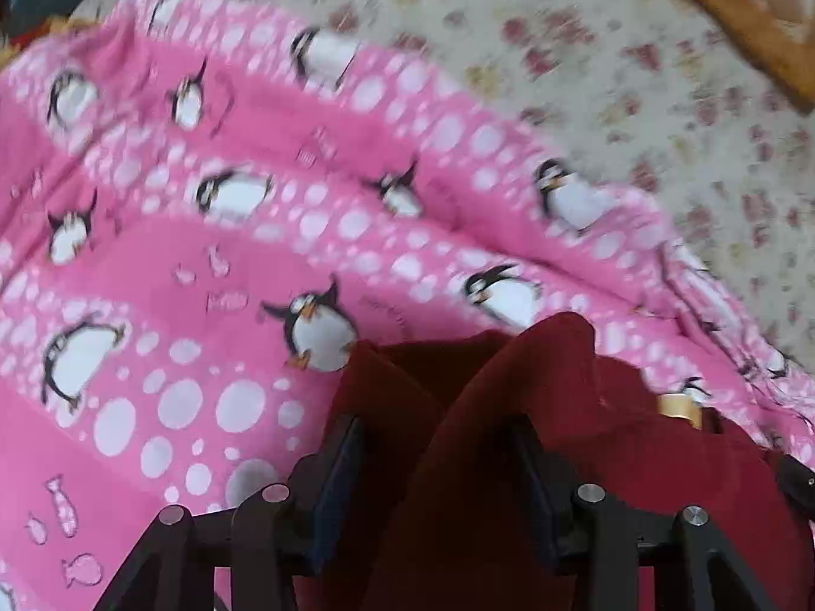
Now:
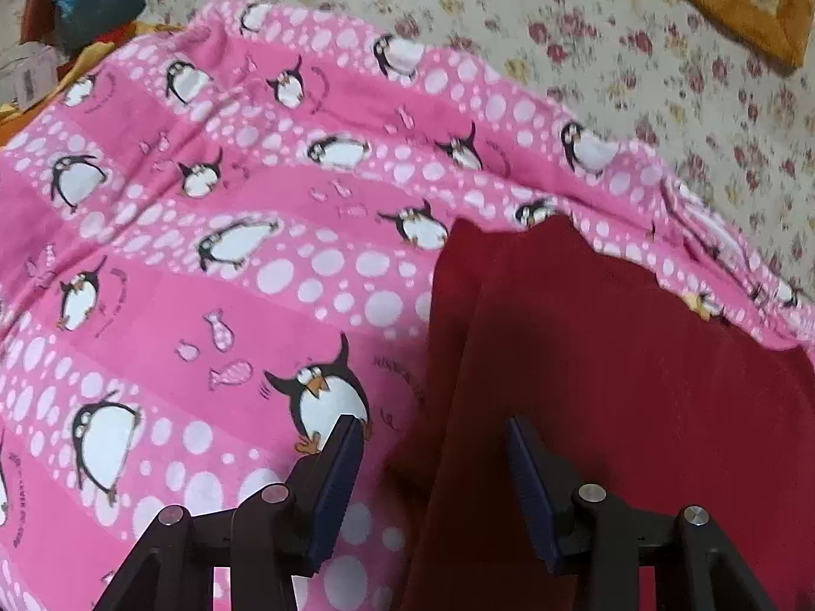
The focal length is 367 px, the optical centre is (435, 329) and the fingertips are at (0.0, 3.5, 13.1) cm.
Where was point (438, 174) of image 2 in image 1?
[360, 227]
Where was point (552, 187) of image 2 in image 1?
[518, 248]
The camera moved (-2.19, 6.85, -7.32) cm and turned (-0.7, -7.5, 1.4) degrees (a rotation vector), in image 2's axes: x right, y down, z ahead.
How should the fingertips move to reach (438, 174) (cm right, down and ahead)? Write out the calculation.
Same point in image 1: (360, 227)
Lens distortion: too large to triangulate
Estimated depth ≈ 29.3 cm
Right of the camera ≈ 0.3 cm
Down from the camera ≈ -13.2 cm
Offset = (right, down, depth) − fingertips = (0.3, -13.2, 29.3) − (0.0, 3.5, 13.1) = (0.3, -16.7, 16.2) cm
Between the fingers? no
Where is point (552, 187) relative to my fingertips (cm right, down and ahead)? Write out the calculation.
Same point in image 1: (518, 248)
Lens distortion: too large to triangulate
Estimated depth ≈ 30.1 cm
Right of the camera ≈ 10.6 cm
Down from the camera ≈ -12.8 cm
Offset = (right, down, depth) − fingertips = (10.6, -12.8, 30.1) − (0.0, 3.5, 13.1) = (10.6, -16.3, 17.0) cm
Between the fingers? no
